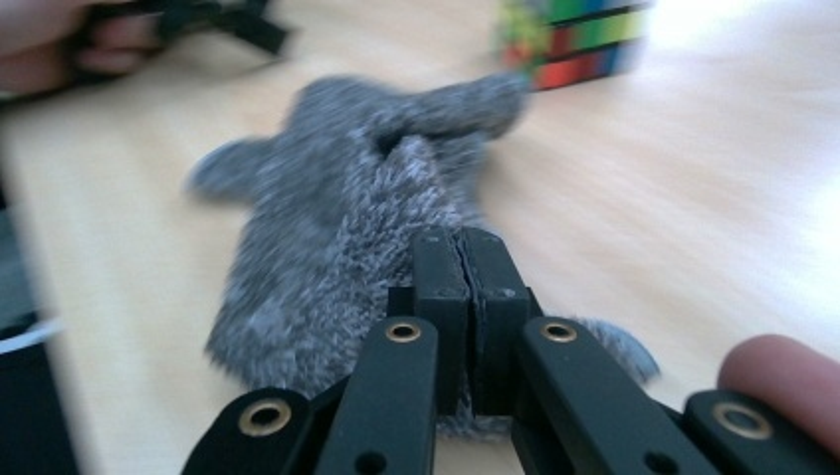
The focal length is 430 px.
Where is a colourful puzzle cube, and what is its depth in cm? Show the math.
Pixel: (567, 38)
Endpoints: (500, 44), (636, 44)
Apparent size = 636 − 500 = 136 px
Actual size ≈ 7.9 cm
Distance from the camera = focal length × actual size ÷ apparent size = 430 × 7.9 ÷ 136 = 25.0 cm
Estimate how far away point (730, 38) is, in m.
0.268
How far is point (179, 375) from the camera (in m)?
0.154
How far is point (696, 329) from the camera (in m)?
0.149
